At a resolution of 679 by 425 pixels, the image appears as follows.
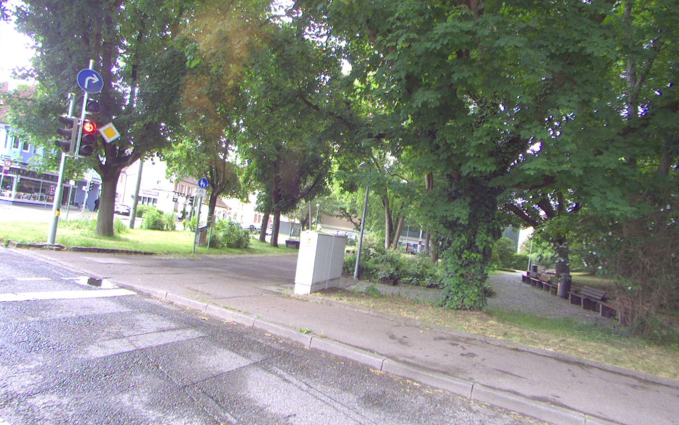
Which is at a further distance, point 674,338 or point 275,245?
point 275,245

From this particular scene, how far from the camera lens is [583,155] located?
5.98 meters

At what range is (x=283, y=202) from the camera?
26.6 meters

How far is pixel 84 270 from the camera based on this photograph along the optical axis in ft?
26.6

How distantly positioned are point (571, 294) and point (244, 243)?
16.7m

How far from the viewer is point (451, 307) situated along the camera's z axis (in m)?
8.35

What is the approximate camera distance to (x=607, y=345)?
279 inches

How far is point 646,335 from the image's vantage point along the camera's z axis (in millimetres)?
7794

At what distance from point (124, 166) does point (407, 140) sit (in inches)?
486

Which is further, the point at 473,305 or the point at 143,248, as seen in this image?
the point at 143,248

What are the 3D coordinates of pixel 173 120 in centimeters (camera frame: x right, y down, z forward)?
(-603, -319, 1428)

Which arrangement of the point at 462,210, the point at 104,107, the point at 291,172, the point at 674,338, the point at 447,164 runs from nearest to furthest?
the point at 447,164
the point at 462,210
the point at 674,338
the point at 104,107
the point at 291,172

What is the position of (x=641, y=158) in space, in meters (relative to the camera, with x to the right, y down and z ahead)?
(5.06, -0.87, 6.67)

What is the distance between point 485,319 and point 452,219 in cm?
206

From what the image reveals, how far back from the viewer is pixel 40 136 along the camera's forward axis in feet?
43.0

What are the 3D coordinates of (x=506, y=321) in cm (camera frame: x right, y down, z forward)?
(351, 219, 822)

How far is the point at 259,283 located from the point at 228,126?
230 inches

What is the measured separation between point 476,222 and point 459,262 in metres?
0.97

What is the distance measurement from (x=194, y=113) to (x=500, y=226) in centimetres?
941

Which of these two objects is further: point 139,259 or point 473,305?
point 139,259

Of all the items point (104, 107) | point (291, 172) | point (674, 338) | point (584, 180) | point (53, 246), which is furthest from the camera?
point (291, 172)

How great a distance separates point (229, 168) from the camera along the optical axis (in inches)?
1208

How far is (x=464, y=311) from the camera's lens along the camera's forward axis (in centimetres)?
830
